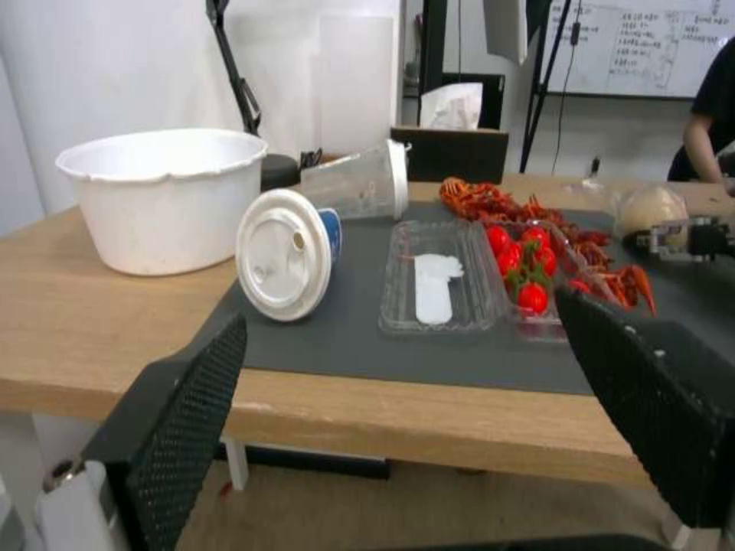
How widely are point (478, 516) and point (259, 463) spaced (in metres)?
0.700

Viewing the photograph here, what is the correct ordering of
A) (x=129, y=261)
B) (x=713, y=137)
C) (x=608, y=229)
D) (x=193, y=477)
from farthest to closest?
(x=713, y=137)
(x=608, y=229)
(x=129, y=261)
(x=193, y=477)

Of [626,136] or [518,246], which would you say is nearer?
[518,246]

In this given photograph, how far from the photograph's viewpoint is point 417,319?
0.353m

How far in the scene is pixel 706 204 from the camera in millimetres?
677

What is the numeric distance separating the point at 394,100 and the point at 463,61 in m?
2.097

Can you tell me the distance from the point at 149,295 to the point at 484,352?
33.8cm

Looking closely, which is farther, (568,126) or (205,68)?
(568,126)

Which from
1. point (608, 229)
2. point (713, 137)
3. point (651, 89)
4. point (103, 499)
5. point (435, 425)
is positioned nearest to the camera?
point (103, 499)

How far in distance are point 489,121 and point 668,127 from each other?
1.236 metres

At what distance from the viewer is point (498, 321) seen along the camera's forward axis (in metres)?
0.320

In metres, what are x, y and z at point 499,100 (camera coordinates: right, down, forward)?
(0.921, -0.929, 2.576)

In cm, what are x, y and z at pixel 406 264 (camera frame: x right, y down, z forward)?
(4.8, -1.4, 44.2)

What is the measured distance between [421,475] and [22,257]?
1.087 metres

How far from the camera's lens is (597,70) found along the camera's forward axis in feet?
7.725

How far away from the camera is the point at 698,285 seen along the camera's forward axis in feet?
1.393

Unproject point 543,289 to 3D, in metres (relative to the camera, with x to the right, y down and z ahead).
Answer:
(0.166, 0.007, 0.351)

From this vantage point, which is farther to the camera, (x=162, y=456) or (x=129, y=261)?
(x=129, y=261)

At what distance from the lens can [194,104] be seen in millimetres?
869

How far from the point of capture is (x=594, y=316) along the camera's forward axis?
9.8cm

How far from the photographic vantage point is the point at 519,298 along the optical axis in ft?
1.159

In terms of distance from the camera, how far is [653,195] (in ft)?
1.599

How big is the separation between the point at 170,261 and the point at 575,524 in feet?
3.970
